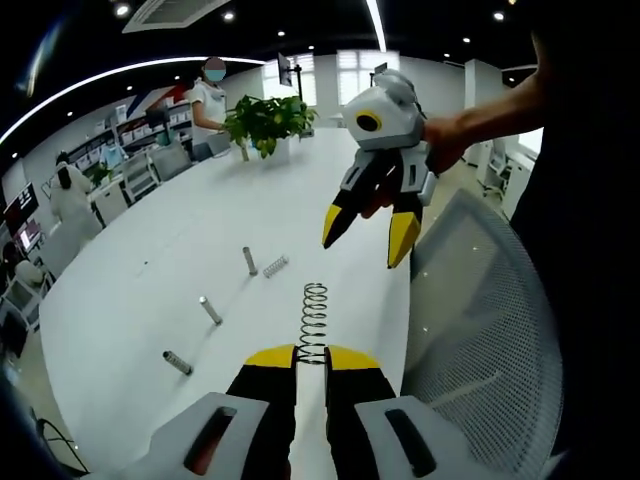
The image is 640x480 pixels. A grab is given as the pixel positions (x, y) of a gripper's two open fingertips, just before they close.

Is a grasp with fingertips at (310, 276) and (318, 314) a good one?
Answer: No

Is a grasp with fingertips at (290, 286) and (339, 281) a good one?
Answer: No

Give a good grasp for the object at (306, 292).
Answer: [[296, 295], [333, 292]]

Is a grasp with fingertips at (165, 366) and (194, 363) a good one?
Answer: Yes

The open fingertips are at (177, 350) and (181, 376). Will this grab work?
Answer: Yes

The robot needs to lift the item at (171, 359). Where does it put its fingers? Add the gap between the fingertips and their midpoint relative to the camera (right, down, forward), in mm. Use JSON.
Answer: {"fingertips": [[171, 350], [187, 378]], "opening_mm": 53, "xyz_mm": [-179, 150, 207]}

